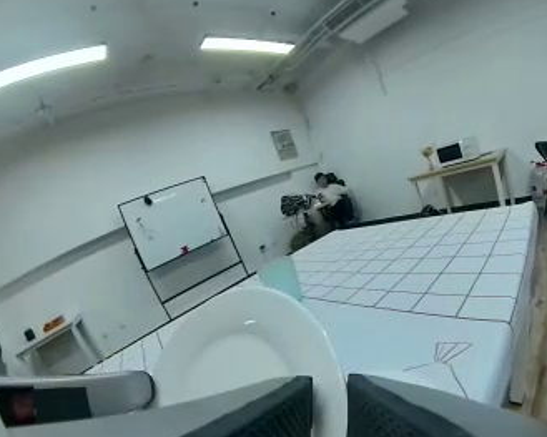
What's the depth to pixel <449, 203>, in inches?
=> Roughly 117.5 in.
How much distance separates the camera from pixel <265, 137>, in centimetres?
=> Looks like 436.9 cm.
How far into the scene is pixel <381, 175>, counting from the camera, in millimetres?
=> I'd estimate 3817 mm.
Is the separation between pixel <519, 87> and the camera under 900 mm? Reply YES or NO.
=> NO.
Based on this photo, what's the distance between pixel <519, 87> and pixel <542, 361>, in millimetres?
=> The distance is about 2988 mm.
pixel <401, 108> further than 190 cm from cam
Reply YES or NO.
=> YES.
